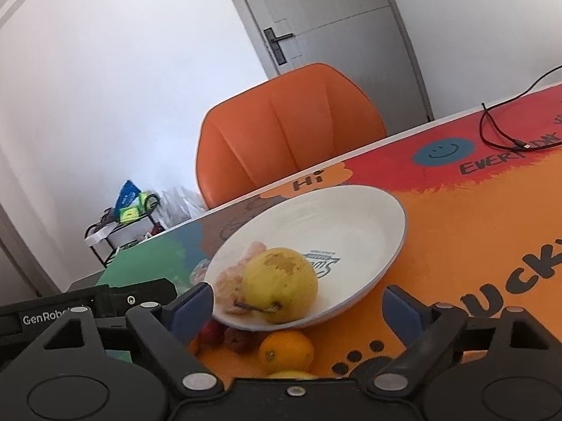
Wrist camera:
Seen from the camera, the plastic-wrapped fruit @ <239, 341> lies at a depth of 25.3 cm.
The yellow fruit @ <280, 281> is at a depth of 22.9 cm.
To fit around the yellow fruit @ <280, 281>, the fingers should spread 5.8 cm.
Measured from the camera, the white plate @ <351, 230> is 33.7 cm away.
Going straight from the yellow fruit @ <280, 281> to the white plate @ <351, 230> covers 13.1 cm.
